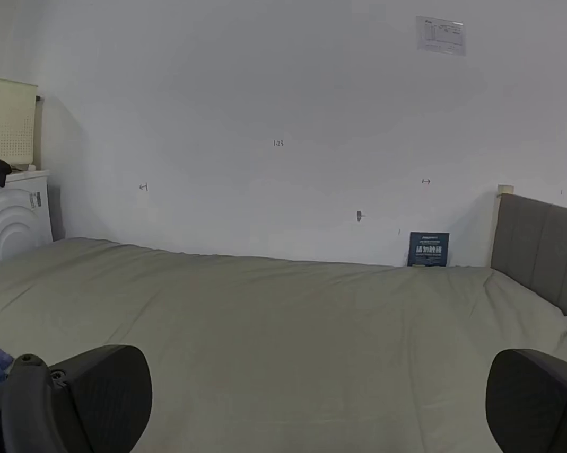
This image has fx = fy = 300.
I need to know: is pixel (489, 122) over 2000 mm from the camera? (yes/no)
no
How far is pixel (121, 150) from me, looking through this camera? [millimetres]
1311 mm
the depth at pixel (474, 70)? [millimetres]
975 mm
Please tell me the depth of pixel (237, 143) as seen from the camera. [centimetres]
121.0 cm
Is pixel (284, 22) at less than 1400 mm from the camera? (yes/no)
yes
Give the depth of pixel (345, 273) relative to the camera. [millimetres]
1048 mm
